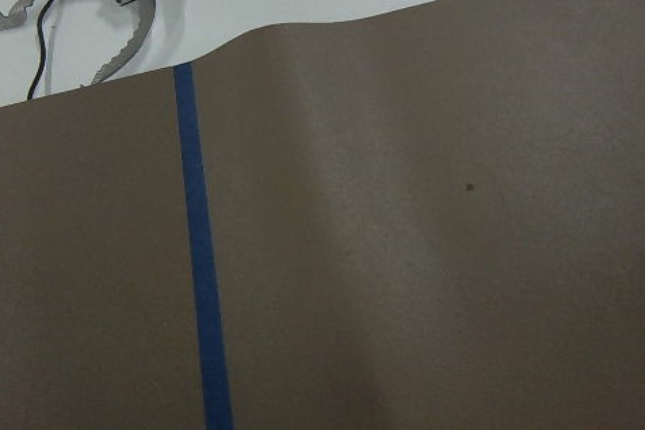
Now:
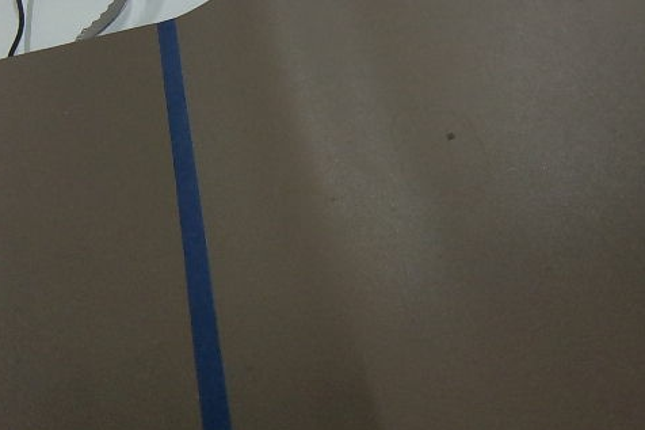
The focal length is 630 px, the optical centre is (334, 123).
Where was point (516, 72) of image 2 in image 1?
[538, 119]
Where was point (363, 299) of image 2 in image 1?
[378, 360]
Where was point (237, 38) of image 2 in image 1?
[253, 82]
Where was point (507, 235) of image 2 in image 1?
[528, 294]
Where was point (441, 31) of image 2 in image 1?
[459, 75]
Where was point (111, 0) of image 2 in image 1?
[131, 36]
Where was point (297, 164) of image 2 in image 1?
[312, 215]
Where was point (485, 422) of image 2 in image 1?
out of view
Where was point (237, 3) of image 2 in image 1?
[254, 46]
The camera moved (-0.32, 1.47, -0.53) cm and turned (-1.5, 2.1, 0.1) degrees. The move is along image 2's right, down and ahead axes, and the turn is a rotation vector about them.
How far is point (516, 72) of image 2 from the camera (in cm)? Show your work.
Same point in image 1: (538, 119)
Lens distortion: small
With the camera's turn undone = (538, 119) rotated by (1.5, -2.1, -0.1) degrees = (513, 102)
Shift in y = 102 - 72 = 30 px
Pixels from centre = 102 - 123 = -21 px
Depth = (focal length * move down - pixels from centre * move ahead) / shift = (630 * 1.47 - (-21) * (-0.53)) / 30 = (926.1 - 11.13) / 30 = 914.97 / 30 = 30.5 cm
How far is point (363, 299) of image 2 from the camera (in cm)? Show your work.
Same point in image 1: (378, 360)
Lens distortion: small
With the camera's turn undone = (378, 360) rotated by (1.5, -2.1, -0.1) degrees = (355, 341)
Shift in y = 341 - 299 = 42 px
Pixels from centre = 341 - 123 = 218 px
Depth = (focal length * move down - pixels from centre * move ahead) / shift = (630 * 1.47 - 218 * (-0.53)) / 42 = (926.1 - (-115.54)) / 42 = 1041.64 / 42 = 24.8 cm
